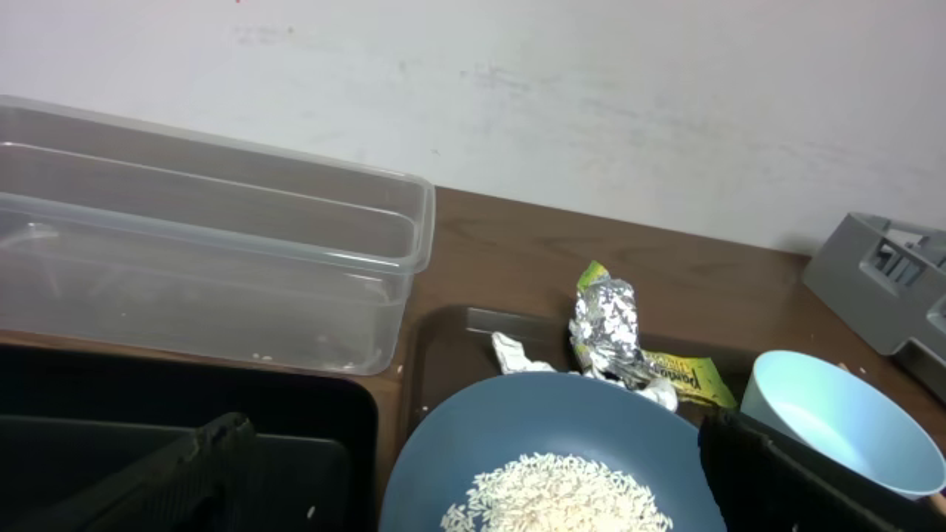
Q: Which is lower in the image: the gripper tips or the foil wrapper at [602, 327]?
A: the gripper tips
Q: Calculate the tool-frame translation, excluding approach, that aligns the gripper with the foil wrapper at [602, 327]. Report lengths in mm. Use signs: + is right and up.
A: [95, -129]
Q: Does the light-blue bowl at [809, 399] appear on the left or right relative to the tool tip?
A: right
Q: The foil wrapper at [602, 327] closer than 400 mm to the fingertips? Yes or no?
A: yes
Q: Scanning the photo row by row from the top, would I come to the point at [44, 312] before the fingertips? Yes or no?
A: yes
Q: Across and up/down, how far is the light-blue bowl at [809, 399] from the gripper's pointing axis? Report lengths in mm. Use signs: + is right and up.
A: [255, -180]
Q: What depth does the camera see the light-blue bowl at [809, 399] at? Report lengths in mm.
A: 365
